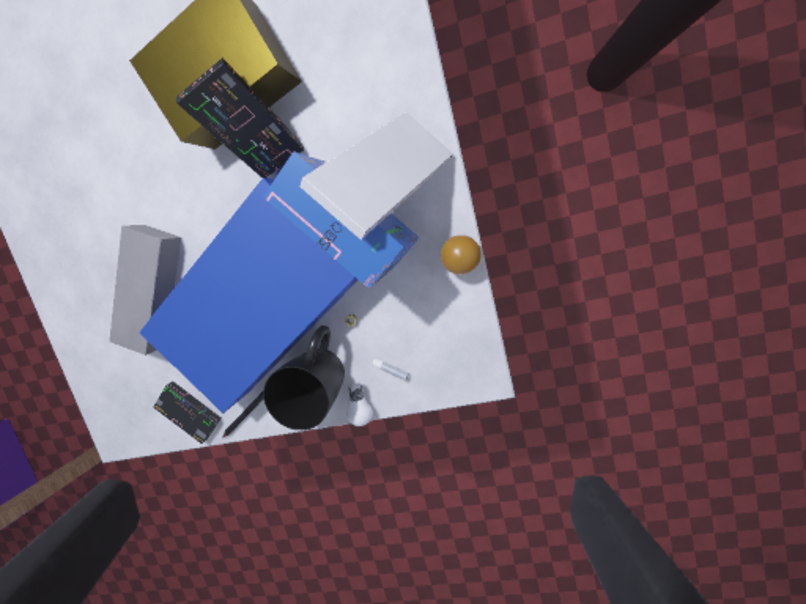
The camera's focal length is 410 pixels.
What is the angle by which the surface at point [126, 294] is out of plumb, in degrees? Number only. 90
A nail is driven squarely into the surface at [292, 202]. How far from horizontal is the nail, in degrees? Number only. 90
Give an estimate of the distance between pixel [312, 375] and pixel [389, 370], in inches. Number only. 3.9
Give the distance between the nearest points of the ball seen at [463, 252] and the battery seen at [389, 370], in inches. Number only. 5.3
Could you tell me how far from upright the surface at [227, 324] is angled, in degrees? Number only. 90
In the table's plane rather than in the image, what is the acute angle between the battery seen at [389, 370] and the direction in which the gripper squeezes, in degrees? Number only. 23
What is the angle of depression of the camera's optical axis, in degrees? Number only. 74
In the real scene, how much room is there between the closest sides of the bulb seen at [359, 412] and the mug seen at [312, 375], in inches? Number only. 0.3
